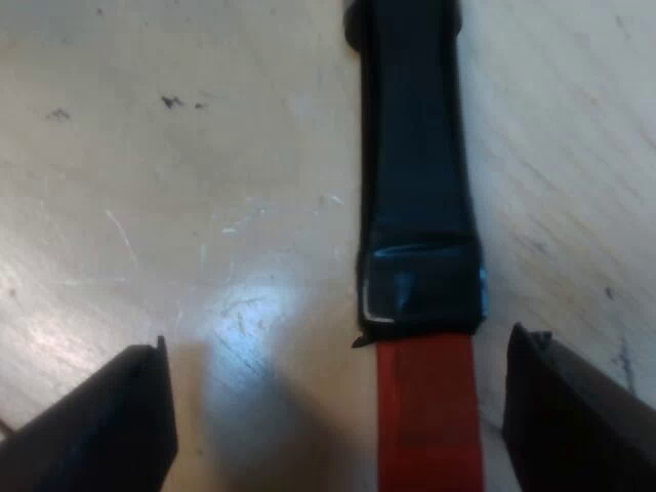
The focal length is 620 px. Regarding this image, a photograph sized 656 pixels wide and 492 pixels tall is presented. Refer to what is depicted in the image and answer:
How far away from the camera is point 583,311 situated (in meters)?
0.15

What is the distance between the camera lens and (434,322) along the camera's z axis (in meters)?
0.12

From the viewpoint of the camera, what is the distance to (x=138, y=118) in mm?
150

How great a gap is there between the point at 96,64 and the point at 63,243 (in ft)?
0.14

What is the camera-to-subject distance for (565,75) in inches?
6.15

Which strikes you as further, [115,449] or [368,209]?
[368,209]

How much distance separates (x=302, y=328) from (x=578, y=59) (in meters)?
0.10

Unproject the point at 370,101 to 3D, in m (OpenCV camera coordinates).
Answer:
(0.007, -0.033, 0.132)

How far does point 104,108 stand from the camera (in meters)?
0.15

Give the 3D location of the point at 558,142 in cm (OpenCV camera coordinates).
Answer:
(5.4, -2.8, 15.4)

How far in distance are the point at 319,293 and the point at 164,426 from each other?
48 mm

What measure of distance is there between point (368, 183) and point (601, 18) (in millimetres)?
80

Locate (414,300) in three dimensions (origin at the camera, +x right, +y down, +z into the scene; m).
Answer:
(0.015, 0.009, 0.121)

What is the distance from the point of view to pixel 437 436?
0.386ft

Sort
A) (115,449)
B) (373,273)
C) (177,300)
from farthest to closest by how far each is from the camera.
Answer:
(177,300)
(373,273)
(115,449)

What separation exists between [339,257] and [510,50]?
0.07 meters

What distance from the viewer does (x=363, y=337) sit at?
146mm

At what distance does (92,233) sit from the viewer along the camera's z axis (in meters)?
0.15

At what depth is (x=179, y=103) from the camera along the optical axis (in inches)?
5.94

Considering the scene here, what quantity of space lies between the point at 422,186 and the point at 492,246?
33 mm

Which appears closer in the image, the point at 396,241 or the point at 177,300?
the point at 396,241

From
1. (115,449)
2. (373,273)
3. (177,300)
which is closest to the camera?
(115,449)

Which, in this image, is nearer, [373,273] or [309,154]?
[373,273]
